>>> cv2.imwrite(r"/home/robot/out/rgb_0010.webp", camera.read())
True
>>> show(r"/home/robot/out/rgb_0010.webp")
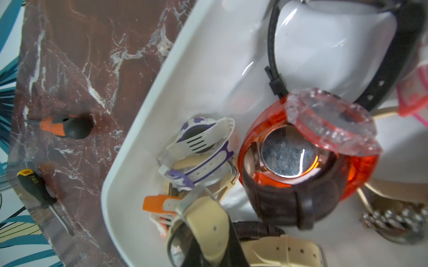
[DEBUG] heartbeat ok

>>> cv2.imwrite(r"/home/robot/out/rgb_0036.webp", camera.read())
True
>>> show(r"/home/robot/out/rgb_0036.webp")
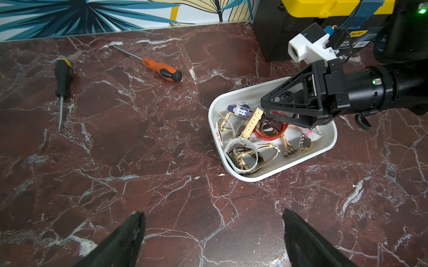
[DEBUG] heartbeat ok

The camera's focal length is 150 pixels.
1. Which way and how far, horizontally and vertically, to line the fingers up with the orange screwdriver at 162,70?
Left 0.118m, up 0.052m.
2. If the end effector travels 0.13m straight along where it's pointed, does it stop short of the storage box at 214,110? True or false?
True.
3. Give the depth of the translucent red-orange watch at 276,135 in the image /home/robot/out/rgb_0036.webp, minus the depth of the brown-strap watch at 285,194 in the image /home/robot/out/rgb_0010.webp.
0.266m.
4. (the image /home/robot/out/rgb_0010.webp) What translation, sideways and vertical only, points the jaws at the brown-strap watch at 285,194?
Right 0.029m, up 0.040m.
